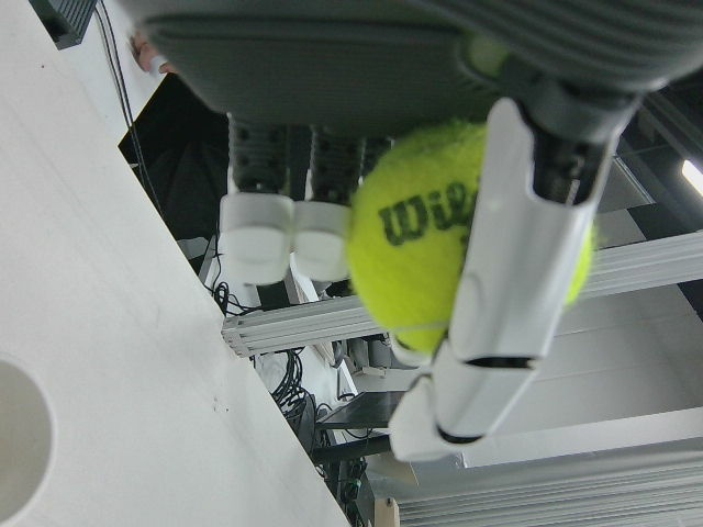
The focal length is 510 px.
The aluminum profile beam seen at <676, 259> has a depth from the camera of 66 cm.
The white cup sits 31 cm from the camera.
